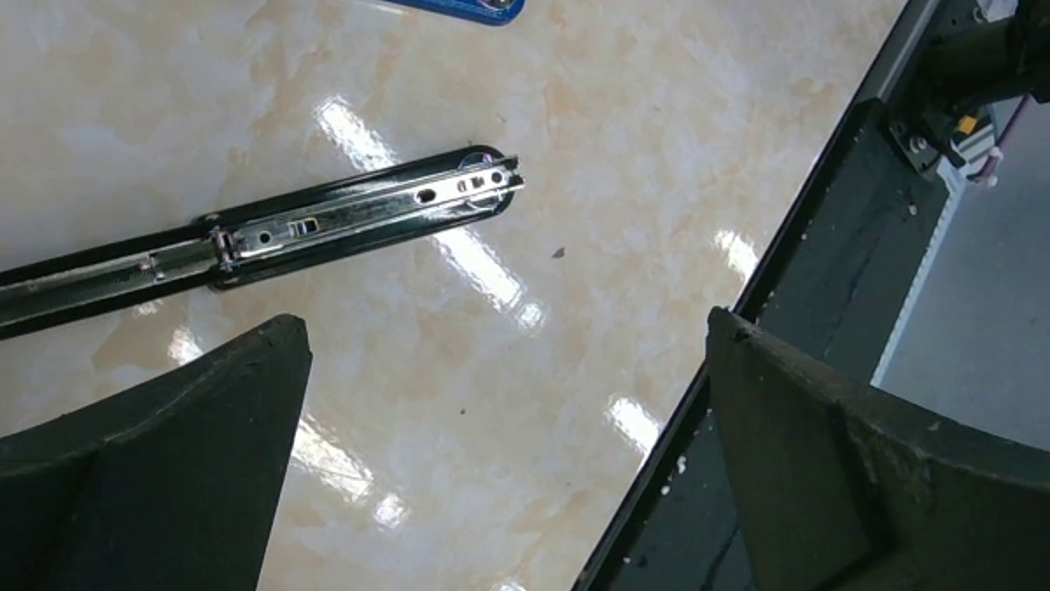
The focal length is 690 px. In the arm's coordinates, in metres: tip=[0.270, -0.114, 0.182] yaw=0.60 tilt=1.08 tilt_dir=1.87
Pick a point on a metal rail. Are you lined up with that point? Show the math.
Metal rail: at (349, 215)
Going straight down, the gripper lands at: (319, 335)
Gap right in the picture ≈ 0.004 m
Gap up in the picture ≈ 0.049 m
Picture right, in the arm's axes = (cos(yaw), sin(yaw)) = (cos(0.60), sin(0.60)) = (0.825, 0.565)
Picture up, in the arm's axes = (-sin(yaw), cos(yaw)) = (-0.565, 0.825)
Move = gap right × picture right + gap up × picture up = 0.004 × (0.825, 0.565) + 0.049 × (-0.565, 0.825) = (-0.024, 0.043) m
Target = tip + move = (0.270, -0.114) + (-0.024, 0.043) = (0.246, -0.071) m
Distance to move = √((-0.024)² + 0.043²) = 0.049 m
Lined up (within 0.02 m)? 0.049 ≥ 0.02, so no
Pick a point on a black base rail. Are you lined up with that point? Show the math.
Black base rail: at (839, 243)
Going straight down, the gripper lands at: (319, 335)
Gap right in the picture ≈ 0.366 m
Gap up in the picture ≈ 0.064 m
Picture right, in the arm's axes = (cos(yaw), sin(yaw)) = (cos(0.60), sin(0.60)) = (0.825, 0.565)
Picture up, in the arm's axes = (-sin(yaw), cos(yaw)) = (-0.565, 0.825)
Move = gap right × picture right + gap up × picture up = 0.366 × (0.825, 0.565) + 0.064 × (-0.565, 0.825) = (0.266, 0.260) m
Target = tip + move = (0.270, -0.114) + (0.266, 0.260) = (0.536, 0.146) m
Distance to move = √(0.266² + 0.260²) = 0.372 m
Lined up (within 0.02 m)? 0.372 ≥ 0.02, so no
